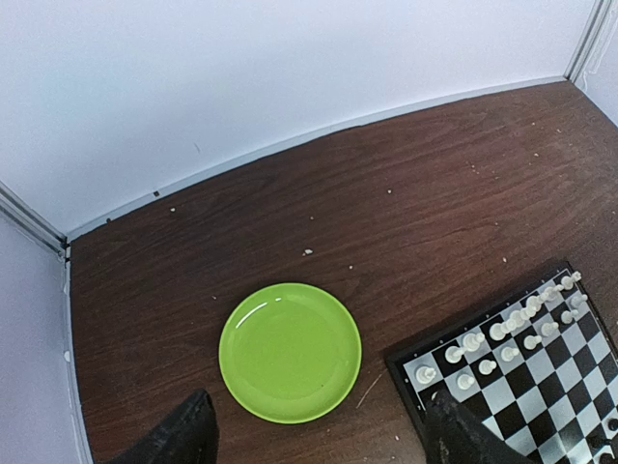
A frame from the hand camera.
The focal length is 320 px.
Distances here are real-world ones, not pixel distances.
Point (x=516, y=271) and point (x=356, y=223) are 8.6 inches apart.
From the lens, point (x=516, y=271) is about 14.2 inches away.
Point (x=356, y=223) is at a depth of 16.1 inches.
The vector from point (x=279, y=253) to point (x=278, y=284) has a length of 2.0 inches.
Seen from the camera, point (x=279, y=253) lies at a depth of 15.7 inches.
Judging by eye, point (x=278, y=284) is 14.1 inches from the camera.
